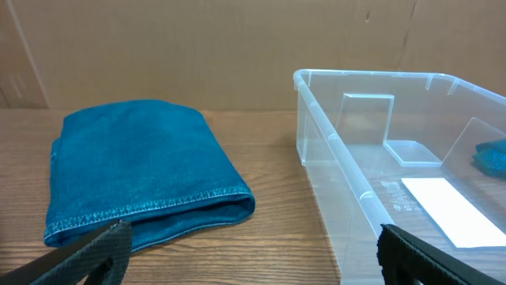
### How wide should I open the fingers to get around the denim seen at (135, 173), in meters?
approximately 0.247 m

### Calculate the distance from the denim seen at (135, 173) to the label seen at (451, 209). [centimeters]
approximately 41.5 cm

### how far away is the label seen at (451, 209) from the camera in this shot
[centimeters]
approximately 34.5 cm

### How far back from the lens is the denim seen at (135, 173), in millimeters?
approximately 304 mm

